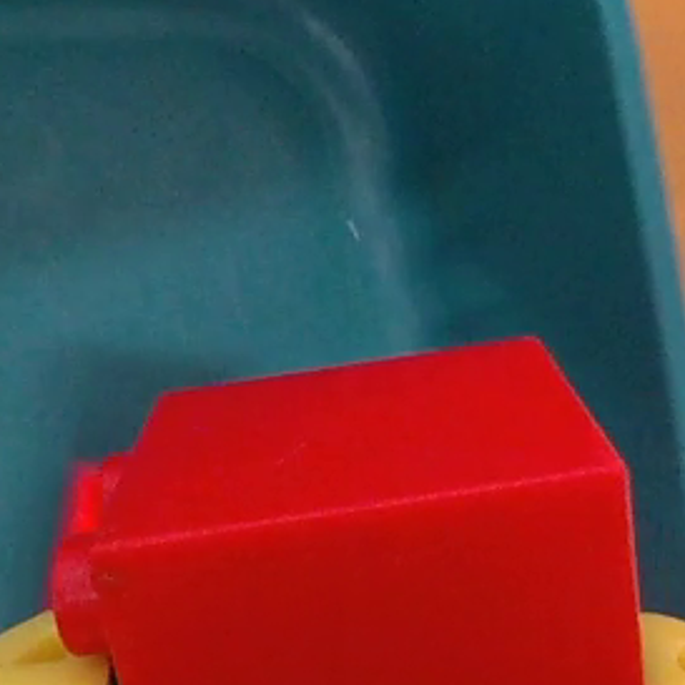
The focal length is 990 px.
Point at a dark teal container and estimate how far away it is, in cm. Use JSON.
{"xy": [209, 31], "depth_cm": 18.1}
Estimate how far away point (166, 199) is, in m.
0.177
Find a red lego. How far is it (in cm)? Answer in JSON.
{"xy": [372, 583], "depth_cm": 6.8}
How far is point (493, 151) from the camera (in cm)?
16.5
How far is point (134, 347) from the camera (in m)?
0.173
